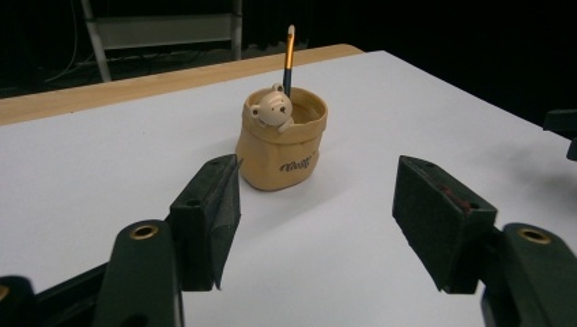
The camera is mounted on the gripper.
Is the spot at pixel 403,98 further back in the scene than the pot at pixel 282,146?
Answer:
Yes.
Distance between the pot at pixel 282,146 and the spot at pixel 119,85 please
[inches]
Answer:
~12.8 in.
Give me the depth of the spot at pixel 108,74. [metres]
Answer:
~1.474 m.
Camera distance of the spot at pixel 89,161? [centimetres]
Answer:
~29.0 cm.
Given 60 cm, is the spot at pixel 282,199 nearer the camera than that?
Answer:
Yes.
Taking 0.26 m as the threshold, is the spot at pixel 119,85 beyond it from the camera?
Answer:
Yes.
